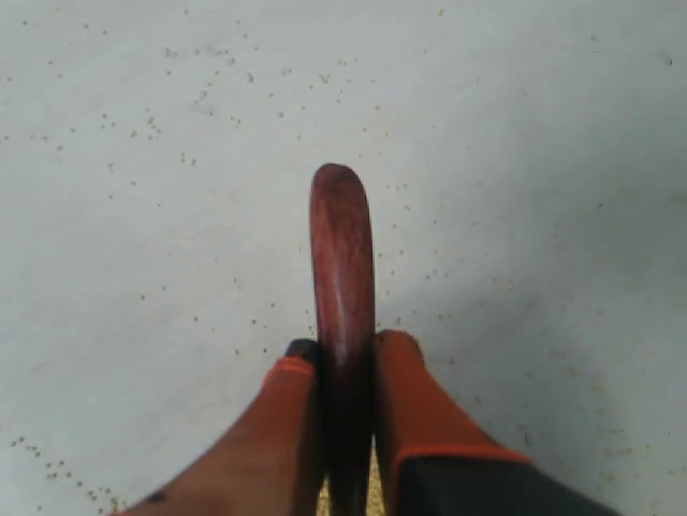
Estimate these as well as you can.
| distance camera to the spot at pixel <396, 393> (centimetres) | 9.1 |
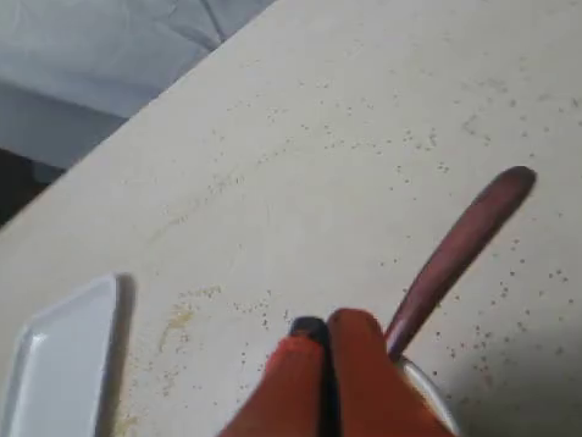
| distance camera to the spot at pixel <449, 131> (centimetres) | 30.1 |
